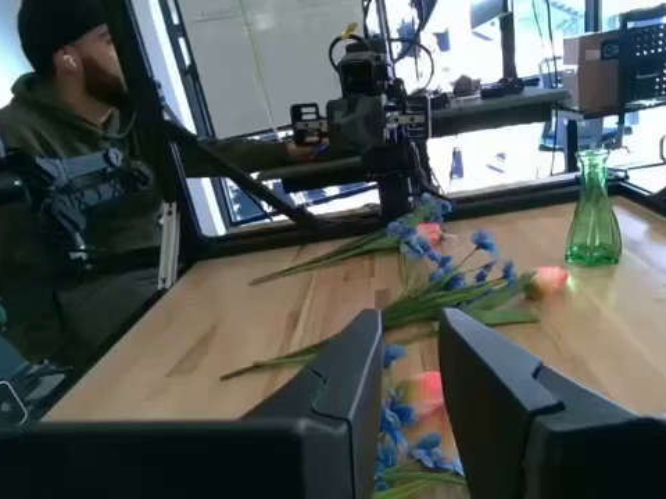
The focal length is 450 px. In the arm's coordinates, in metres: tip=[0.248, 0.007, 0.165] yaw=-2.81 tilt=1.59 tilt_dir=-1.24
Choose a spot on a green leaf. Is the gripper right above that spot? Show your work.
Green leaf: pixel (519, 316)
Going straight down, the gripper lands: below the picture
Error right in the picture ≈ 0.108 m
Error up in the picture ≈ 0.295 m
Picture right, in the arm's axes = (cos(yaw), sin(yaw)) = (cos(-2.81), sin(-2.81)) = (-0.946, -0.326)
Picture up, in the arm's axes = (-sin(yaw), cos(yaw)) = (0.326, -0.946)
Move = error right × picture right + error up × picture up = 0.108 × (-0.946, -0.326) + 0.295 × (0.326, -0.946) = (-0.006, -0.314) m
New position = tip + move = (0.248, 0.007) + (-0.006, -0.314) = (0.242, -0.307) m
Length of the move = √((-0.006)² + (-0.314)²) = 0.314 m
Lined up (within 0.02 m)? 0.314 ≥ 0.02, so no
